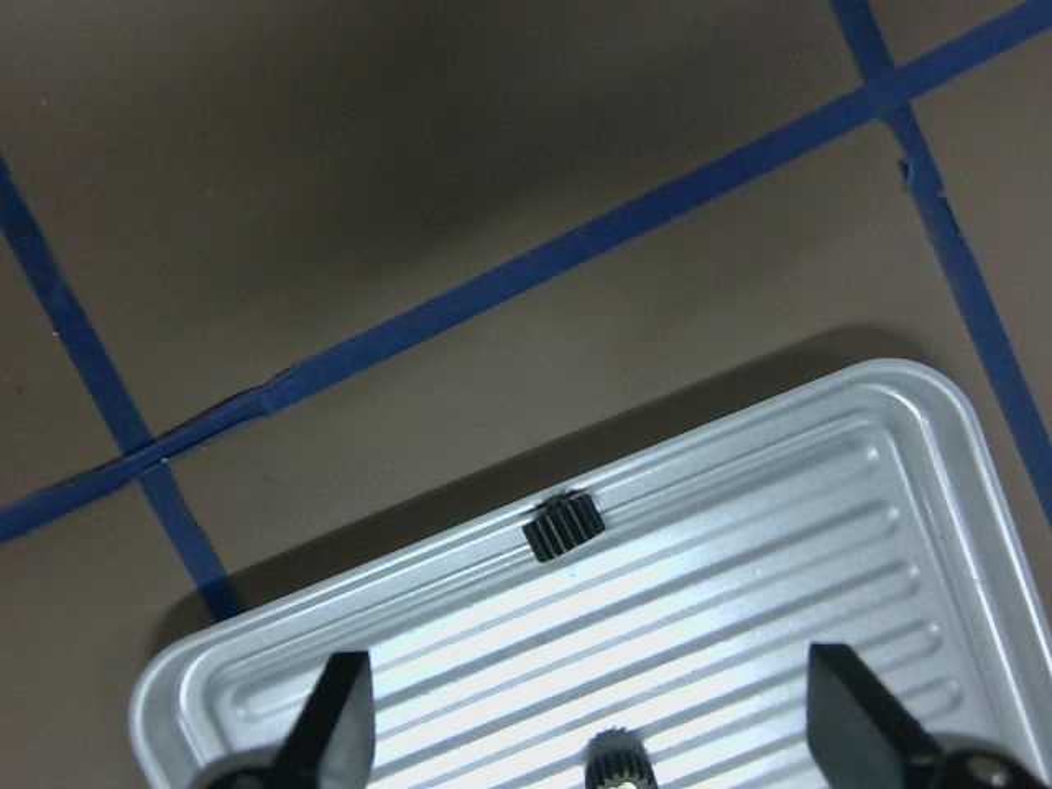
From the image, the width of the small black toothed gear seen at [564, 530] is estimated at 0.9 inches.
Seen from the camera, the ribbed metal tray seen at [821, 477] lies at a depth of 8.8 inches.
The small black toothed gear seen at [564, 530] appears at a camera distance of 8.5 inches.
